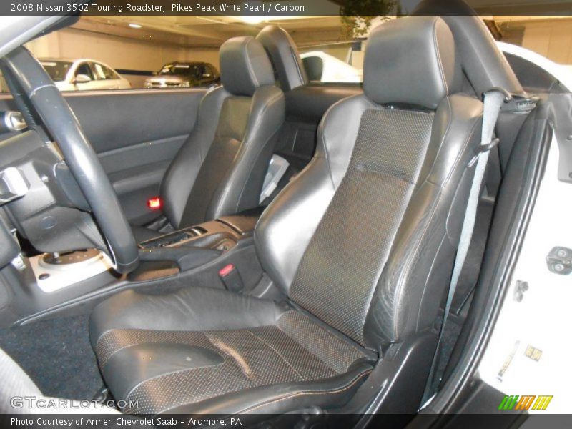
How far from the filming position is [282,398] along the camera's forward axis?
0.91 m

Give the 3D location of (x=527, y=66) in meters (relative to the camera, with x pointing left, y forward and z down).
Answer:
(-0.73, 1.34, -0.45)

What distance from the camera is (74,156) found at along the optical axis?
0.81 meters

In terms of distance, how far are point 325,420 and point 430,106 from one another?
0.85 meters

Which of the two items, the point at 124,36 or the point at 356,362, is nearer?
the point at 356,362

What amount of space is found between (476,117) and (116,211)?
86cm

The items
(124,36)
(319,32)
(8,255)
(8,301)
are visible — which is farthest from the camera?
(124,36)

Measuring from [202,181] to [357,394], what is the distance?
128 centimetres

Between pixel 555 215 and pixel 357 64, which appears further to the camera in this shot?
pixel 357 64

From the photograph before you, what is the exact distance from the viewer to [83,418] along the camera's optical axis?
1.86ft

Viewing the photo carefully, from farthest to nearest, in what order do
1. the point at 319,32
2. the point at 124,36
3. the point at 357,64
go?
the point at 124,36, the point at 319,32, the point at 357,64

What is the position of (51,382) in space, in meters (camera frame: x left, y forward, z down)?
(0.74, 1.39, 0.53)

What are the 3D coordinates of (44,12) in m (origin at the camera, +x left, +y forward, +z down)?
(0.33, 0.61, -0.28)

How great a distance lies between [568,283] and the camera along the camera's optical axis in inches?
38.5

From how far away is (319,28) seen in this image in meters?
4.21

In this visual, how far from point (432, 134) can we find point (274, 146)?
3.24 feet

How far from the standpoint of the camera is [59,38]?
511 cm

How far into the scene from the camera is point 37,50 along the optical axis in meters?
1.38

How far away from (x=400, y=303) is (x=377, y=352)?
20cm

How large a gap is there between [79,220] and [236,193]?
36.0 inches

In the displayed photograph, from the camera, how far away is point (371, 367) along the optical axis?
115cm

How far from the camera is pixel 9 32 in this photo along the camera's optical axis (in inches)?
22.5

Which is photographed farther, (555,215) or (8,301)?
(8,301)
